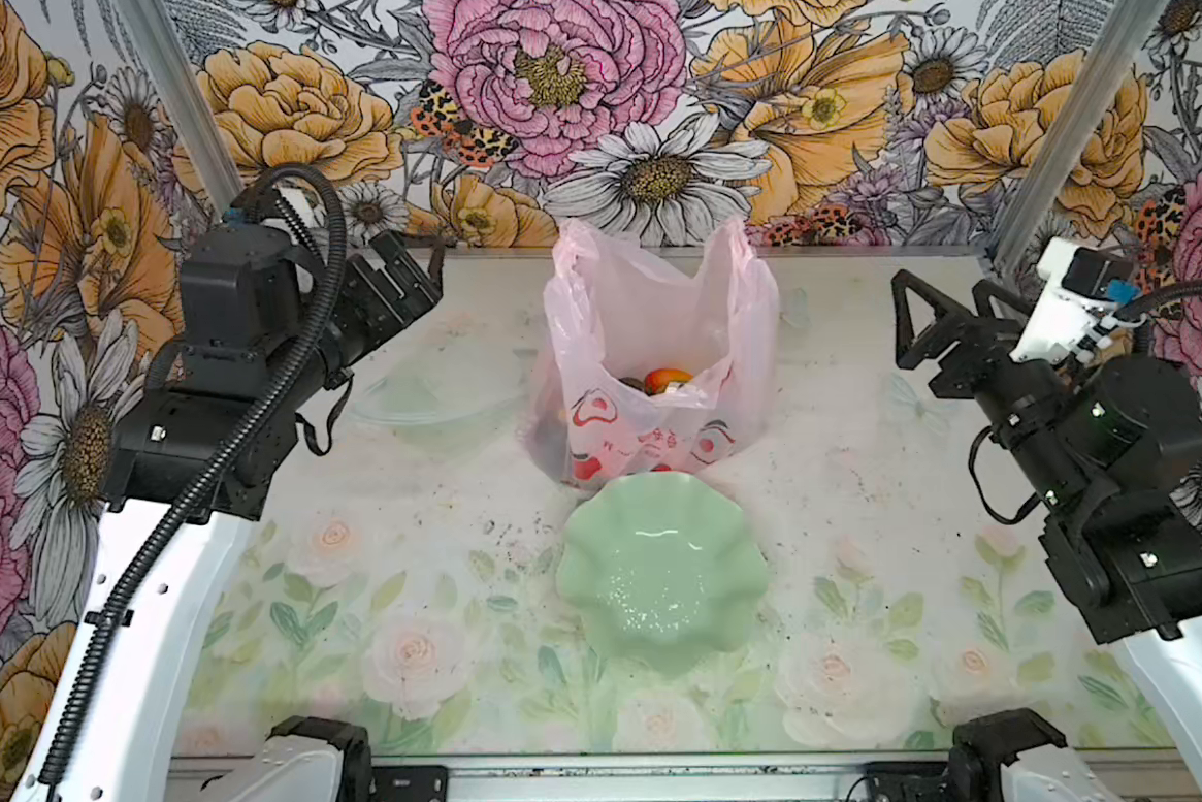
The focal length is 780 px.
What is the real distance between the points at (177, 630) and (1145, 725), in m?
0.909
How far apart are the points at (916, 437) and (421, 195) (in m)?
0.792
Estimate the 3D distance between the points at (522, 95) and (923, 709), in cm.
88.2
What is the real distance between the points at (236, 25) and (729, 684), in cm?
98.5
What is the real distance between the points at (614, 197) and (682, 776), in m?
0.783
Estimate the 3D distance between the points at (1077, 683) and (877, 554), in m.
0.231
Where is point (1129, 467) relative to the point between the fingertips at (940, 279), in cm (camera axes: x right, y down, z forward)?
3.5, 12.5, -18.4
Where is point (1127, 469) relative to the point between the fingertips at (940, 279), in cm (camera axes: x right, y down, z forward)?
3.4, 12.6, -18.4
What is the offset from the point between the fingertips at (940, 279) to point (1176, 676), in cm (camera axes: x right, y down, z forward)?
4.6, 24.1, -20.9
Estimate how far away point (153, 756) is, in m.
0.396
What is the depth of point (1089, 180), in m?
1.087
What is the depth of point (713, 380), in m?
0.810
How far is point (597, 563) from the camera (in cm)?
89.7
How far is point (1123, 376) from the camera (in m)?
0.482
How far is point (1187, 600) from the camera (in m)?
0.469
